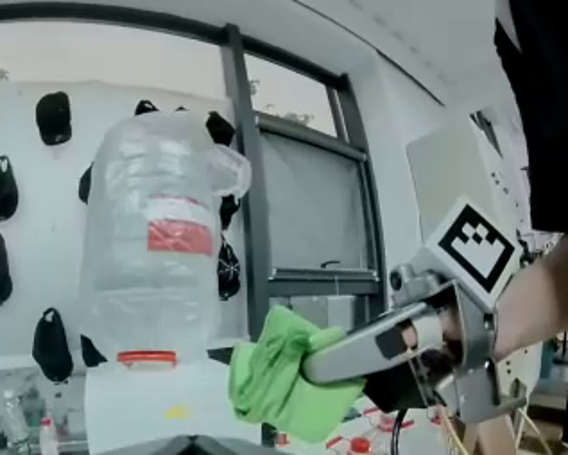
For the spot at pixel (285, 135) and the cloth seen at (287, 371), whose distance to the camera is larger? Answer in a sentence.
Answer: For the spot at pixel (285, 135) versus the cloth seen at (287, 371), the deeper object is the spot at pixel (285, 135).
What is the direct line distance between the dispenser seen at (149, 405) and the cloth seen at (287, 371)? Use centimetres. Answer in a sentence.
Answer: The distance of the dispenser seen at (149, 405) from the cloth seen at (287, 371) is about 26.3cm.
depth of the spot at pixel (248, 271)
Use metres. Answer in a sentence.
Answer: The camera sees the spot at pixel (248, 271) at a depth of 1.170m.
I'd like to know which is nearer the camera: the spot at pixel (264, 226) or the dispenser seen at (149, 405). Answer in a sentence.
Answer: Between the spot at pixel (264, 226) and the dispenser seen at (149, 405), the lens is nearest to the dispenser seen at (149, 405).
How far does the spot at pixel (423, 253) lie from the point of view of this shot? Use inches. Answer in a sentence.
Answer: The spot at pixel (423, 253) lies at roughly 8.4in from the camera.
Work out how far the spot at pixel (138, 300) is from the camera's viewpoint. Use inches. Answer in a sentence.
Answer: The spot at pixel (138, 300) has a depth from the camera of 14.5in.
